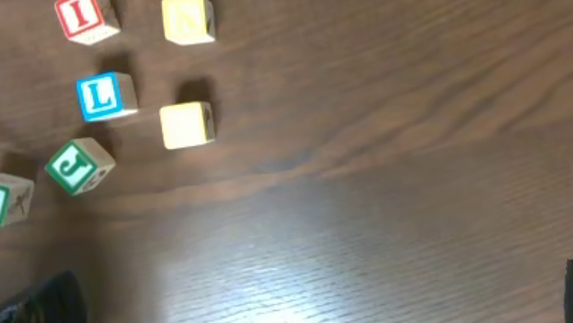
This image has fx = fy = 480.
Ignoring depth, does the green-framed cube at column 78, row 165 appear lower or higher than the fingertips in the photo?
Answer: The green-framed cube at column 78, row 165 is higher in the photo.
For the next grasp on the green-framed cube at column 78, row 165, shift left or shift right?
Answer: That's left.
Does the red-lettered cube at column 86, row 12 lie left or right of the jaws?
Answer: My answer: left.
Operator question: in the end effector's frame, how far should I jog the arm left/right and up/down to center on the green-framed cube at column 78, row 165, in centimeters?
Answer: Shift 17.3 cm to the left and 10.6 cm down.
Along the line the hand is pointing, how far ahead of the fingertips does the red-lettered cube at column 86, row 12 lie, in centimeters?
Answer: 27.6 cm.
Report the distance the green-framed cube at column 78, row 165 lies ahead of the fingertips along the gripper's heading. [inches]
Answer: Looks like 9.1 in.
